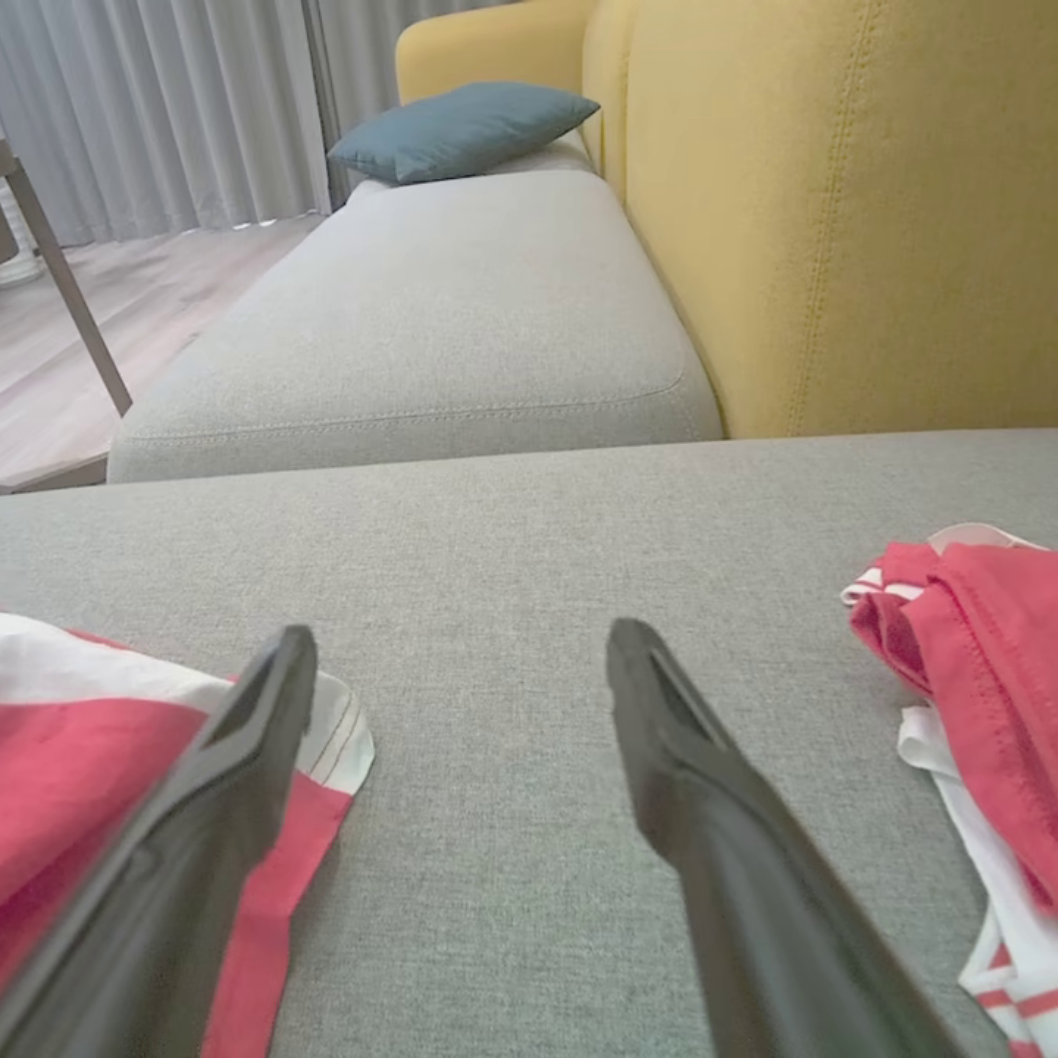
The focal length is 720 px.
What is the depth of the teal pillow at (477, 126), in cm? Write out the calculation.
True span ≈ 50.4 cm
Edges: (354, 168), (575, 94)
Span in pixels = sqrt((575 - 354)^2 + (168 - 94)^2) = 233 px
Distance = focal length * true span / span in pixels = 720 * 50.4 / 233 = 155.7 cm
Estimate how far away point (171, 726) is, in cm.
19.2
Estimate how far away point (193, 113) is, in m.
3.300
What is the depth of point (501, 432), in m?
0.593
